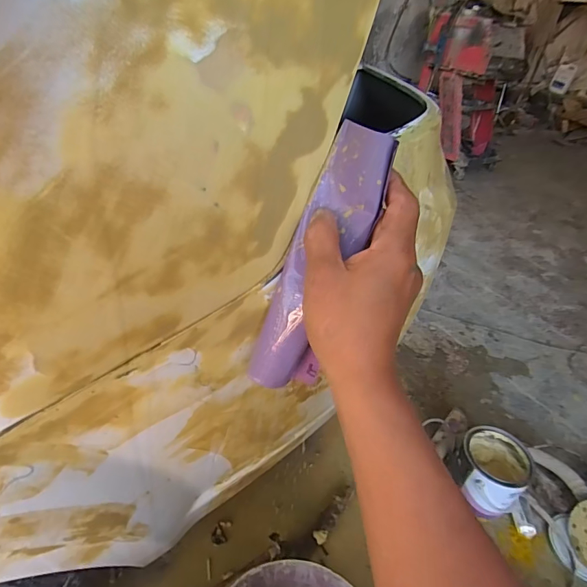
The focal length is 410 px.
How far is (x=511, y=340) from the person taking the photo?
150.7cm

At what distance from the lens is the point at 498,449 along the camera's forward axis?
0.977 metres

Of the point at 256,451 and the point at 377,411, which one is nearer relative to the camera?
the point at 377,411

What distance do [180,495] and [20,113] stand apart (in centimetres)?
43.1

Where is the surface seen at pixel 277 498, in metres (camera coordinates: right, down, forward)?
(-0.038, 0.465, 0.905)

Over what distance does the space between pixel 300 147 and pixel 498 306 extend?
156.3 cm

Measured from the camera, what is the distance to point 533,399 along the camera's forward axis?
1.263m

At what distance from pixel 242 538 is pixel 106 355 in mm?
710

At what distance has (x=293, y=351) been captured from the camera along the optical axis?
363 millimetres

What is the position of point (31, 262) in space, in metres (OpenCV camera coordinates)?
(-0.151, -0.018, 0.231)

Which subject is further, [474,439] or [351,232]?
[474,439]

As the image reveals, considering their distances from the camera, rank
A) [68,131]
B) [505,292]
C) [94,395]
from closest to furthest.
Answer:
[68,131], [94,395], [505,292]

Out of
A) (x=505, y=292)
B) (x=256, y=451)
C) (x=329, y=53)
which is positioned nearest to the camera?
(x=329, y=53)

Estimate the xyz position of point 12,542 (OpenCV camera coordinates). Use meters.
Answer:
(-0.228, 0.202, 0.314)

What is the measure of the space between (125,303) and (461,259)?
1.919 m

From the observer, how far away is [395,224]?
11.39 inches

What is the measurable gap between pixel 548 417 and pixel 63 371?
1.350 meters

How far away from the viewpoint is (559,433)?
1.189 meters

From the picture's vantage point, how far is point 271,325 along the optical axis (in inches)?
14.44

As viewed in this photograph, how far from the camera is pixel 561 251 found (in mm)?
2112

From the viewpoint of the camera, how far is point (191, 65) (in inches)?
9.15

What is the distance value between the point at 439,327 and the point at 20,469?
1.412m

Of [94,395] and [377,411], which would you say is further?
[94,395]
